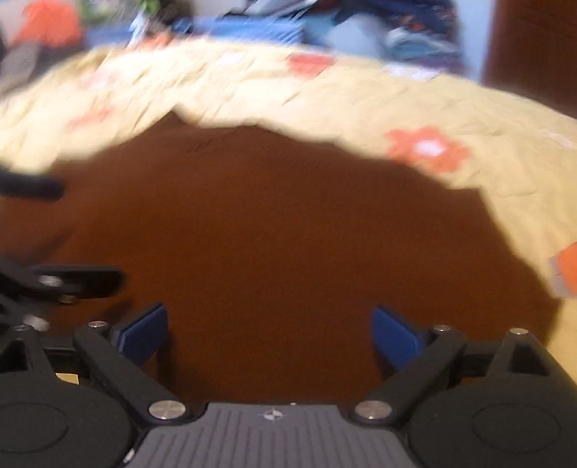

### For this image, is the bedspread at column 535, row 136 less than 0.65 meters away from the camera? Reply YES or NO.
YES

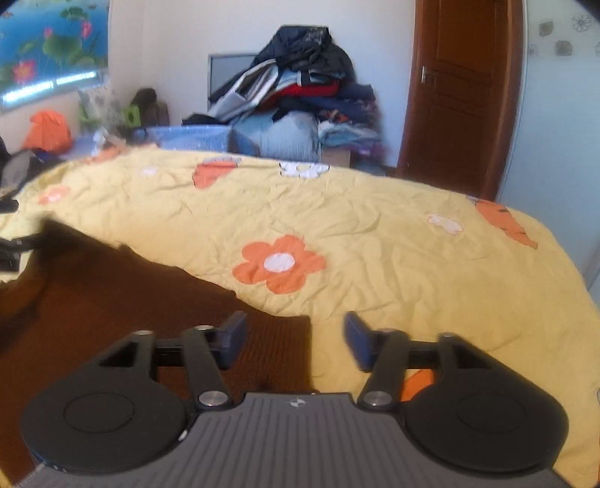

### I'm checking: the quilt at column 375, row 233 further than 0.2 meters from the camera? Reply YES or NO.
YES

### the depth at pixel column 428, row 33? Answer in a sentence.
The distance from the camera to pixel column 428, row 33 is 1.492 meters.

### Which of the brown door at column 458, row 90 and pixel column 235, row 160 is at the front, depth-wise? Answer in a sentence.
Between the brown door at column 458, row 90 and pixel column 235, row 160, the one closer to the camera is pixel column 235, row 160.

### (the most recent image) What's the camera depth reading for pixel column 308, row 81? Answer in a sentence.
Pixel column 308, row 81 sits 1.545 meters from the camera.

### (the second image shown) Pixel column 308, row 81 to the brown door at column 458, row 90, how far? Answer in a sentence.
The distance from pixel column 308, row 81 to the brown door at column 458, row 90 is 1.242 meters.

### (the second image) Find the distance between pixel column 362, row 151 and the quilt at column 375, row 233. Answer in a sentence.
From pixel column 362, row 151 to the quilt at column 375, row 233 it is 1.726 meters.

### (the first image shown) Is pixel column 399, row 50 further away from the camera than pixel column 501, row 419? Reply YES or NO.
YES

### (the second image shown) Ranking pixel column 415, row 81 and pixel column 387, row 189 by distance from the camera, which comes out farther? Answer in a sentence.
As for pixel column 415, row 81 and pixel column 387, row 189, the farther away is pixel column 415, row 81.

